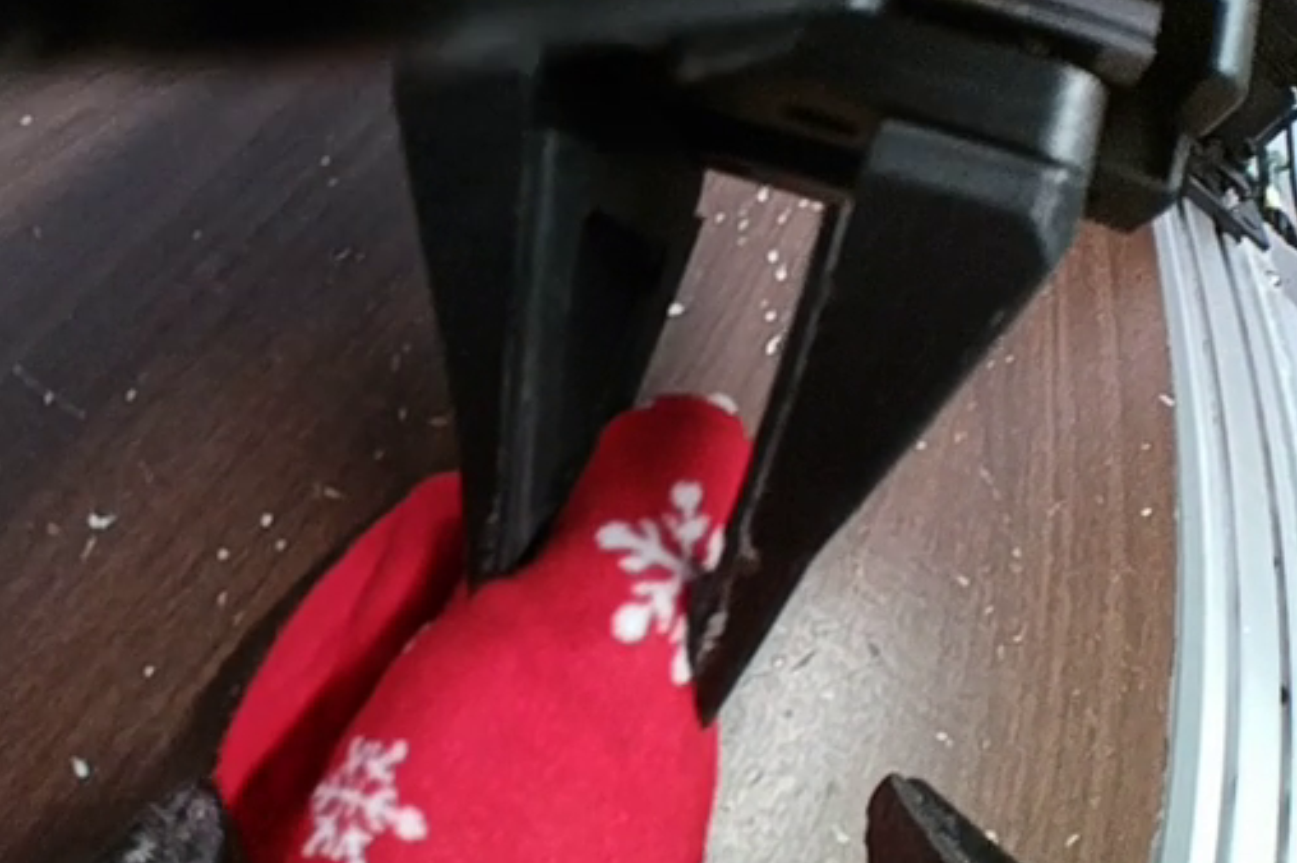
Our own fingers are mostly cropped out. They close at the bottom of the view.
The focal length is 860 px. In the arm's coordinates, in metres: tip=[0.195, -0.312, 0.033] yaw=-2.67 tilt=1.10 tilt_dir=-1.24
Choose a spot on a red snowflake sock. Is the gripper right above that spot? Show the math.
Red snowflake sock: pixel (504, 818)
Where the gripper would land: (549, 834)
Gap right in the image ≈ -0.009 m
Gap up in the image ≈ -0.001 m
Image right, in the arm's axes = (cos(yaw), sin(yaw)) = (cos(-2.67), sin(-2.67)) = (-0.891, -0.454)
Image up, in the arm's axes = (-sin(yaw), cos(yaw)) = (0.454, -0.891)
Move = gap right × image right + gap up × image up = -0.009 × (-0.891, -0.454) + (-0.001) × (0.454, -0.891) = (0.008, 0.005) m
Target = tip + move = (0.195, -0.312) + (0.008, 0.005) = (0.203, -0.307) m
Length of the move = √(0.008² + 0.005²) = 0.009 m
Lined up (within 0.02 m)? 0.009 < 0.02, so yes
